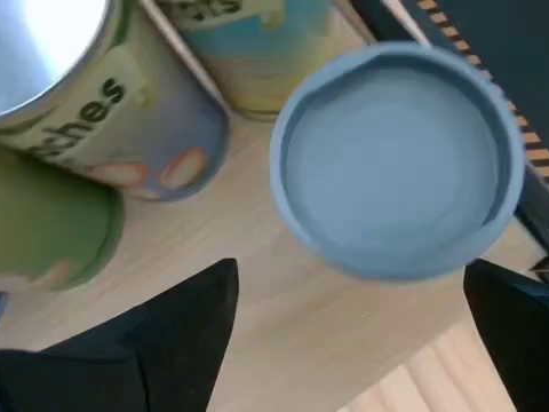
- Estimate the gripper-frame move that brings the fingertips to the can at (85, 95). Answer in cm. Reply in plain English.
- I'd say 7.6 centimeters to the left, 4.9 centimeters up and 1.0 centimeters forward.
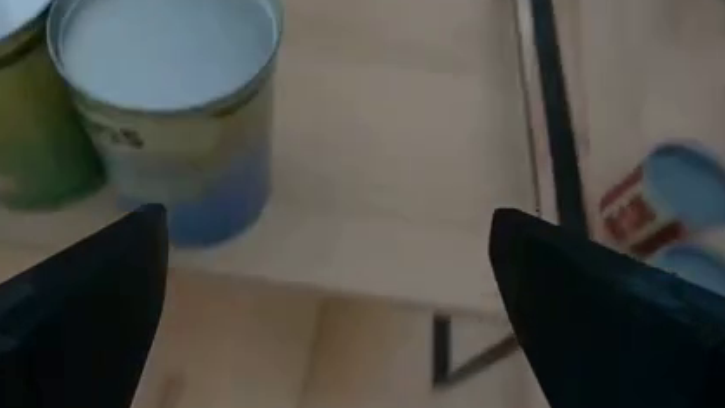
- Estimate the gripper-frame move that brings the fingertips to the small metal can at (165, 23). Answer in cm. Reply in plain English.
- I'd say 4.8 centimeters to the left, 3.1 centimeters up and 7.5 centimeters forward.
